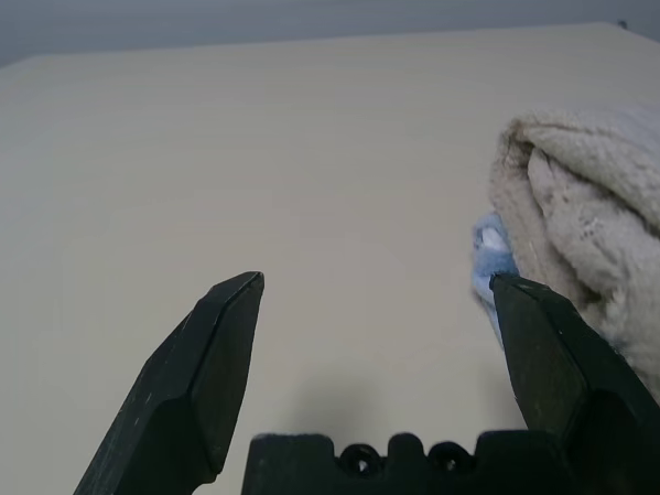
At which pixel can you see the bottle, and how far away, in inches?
I can't see the bottle here.
Say the depth of the beige towel. In inches, please. Roughly is fine.
5 inches
